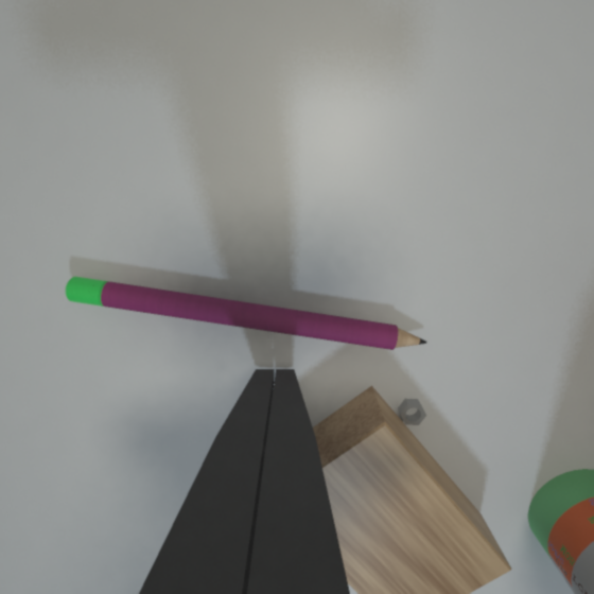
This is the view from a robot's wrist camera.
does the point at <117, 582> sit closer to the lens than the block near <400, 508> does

no

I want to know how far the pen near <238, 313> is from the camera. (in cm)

14.3

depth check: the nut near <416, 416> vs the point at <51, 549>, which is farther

point at <51, 549>

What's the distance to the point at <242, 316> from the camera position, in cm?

14.3

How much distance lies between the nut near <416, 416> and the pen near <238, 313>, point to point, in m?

0.088

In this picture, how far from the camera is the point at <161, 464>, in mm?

172

